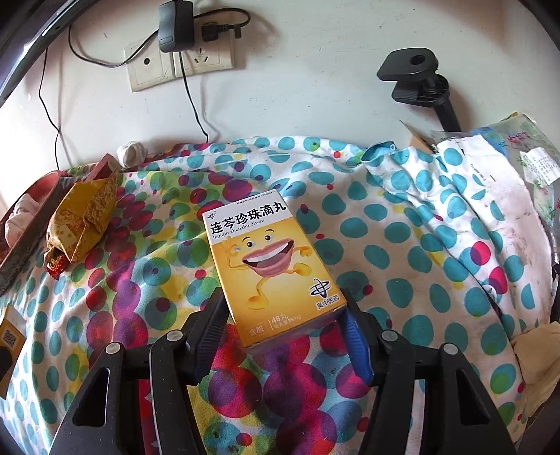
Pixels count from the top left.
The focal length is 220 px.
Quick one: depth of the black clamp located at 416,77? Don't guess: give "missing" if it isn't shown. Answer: 15.9 cm.
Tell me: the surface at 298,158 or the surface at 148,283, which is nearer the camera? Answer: The surface at 148,283.
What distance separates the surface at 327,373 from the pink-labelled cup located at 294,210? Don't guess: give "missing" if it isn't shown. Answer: missing
